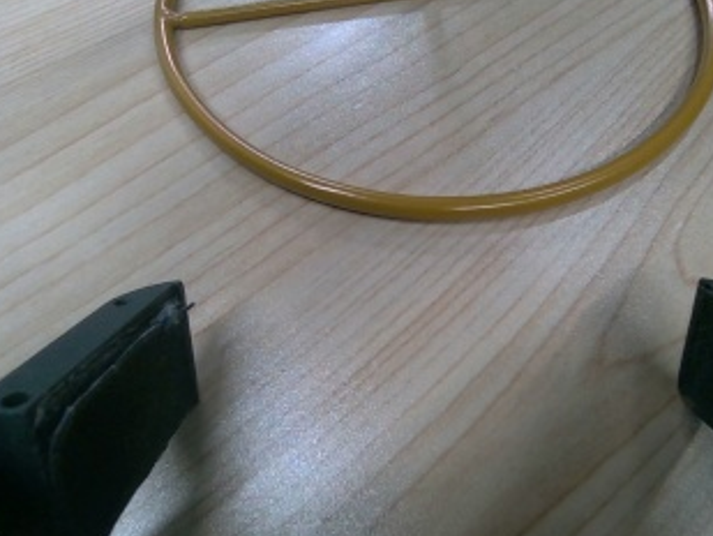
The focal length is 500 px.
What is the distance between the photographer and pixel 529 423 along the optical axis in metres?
0.092

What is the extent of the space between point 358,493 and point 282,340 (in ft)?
0.107

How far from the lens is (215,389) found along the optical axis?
9.9 centimetres

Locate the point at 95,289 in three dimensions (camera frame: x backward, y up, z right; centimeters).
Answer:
(-11.1, -0.5, -5.6)

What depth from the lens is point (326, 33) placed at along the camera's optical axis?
0.462 ft

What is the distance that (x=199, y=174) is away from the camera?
0.401 feet

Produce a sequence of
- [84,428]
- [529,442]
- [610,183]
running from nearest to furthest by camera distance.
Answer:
[84,428]
[529,442]
[610,183]

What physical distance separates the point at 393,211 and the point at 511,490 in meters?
0.061

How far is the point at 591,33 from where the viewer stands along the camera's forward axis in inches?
5.34

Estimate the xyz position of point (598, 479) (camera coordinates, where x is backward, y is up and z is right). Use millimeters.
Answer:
(-87, -38, 43)

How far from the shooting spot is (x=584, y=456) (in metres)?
0.089

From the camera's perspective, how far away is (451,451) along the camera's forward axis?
0.298ft

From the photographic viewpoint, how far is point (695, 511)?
8.3 centimetres

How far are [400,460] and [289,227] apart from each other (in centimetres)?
5.5

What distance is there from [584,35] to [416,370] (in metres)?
0.106

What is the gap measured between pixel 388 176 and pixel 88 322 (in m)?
0.071

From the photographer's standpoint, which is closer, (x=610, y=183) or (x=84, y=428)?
(x=84, y=428)

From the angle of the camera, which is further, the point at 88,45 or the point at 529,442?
the point at 88,45

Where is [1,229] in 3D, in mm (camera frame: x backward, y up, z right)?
(-119, 9, -81)

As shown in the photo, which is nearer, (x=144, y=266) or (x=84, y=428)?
(x=84, y=428)

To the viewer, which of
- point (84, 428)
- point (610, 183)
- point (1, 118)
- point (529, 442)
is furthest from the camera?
point (1, 118)

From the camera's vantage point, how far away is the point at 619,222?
109 mm

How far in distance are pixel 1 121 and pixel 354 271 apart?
0.102 meters
